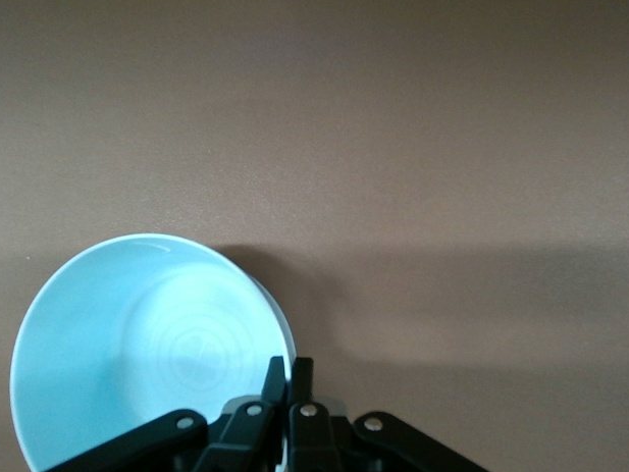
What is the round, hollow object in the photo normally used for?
Holding food
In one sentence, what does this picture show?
A light blue bowl sits on a plain brownish surface, with a black gripper at its rim.
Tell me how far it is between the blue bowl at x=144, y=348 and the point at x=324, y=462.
~13.4 cm.
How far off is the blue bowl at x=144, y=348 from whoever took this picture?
~19.2 cm.
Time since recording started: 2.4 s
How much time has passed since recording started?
2.4 seconds have passed since recording started.
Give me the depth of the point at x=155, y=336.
~19.3 cm.
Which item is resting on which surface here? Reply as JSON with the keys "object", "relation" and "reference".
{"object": "bowl", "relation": "on", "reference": "brownish surface"}
